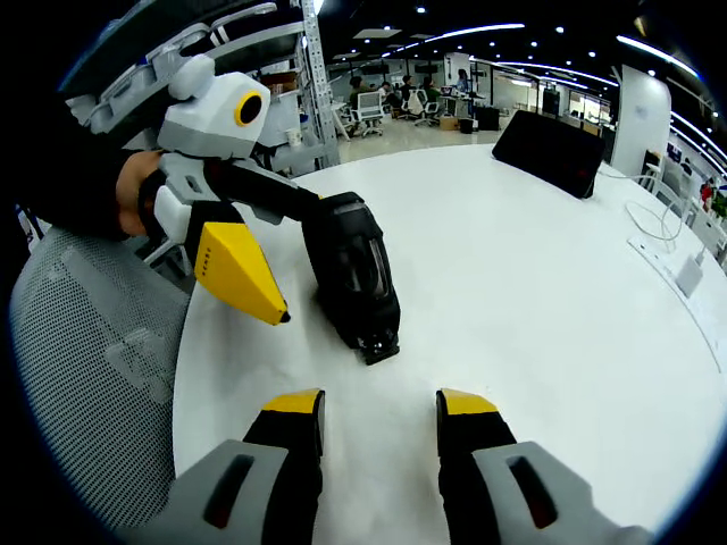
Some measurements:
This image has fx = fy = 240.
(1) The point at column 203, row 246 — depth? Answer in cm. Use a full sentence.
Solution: From where the picture was taken, the point at column 203, row 246 is about 8.1 centimeters away.
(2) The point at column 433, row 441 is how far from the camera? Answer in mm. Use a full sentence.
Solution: Along the camera's viewing axis, the point at column 433, row 441 is 110 millimeters out.
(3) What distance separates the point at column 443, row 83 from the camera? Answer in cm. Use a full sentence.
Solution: The point at column 443, row 83 lies at roughly 394.3 centimeters from the camera.
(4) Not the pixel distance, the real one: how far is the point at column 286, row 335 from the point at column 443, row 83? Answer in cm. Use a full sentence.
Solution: The actual distance between the point at column 286, row 335 and the point at column 443, row 83 is close to 608.2 centimeters.
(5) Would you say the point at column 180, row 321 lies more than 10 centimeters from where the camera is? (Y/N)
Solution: Y.
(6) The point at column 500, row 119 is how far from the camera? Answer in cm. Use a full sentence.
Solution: From the lens, the point at column 500, row 119 is about 372.2 centimeters away.
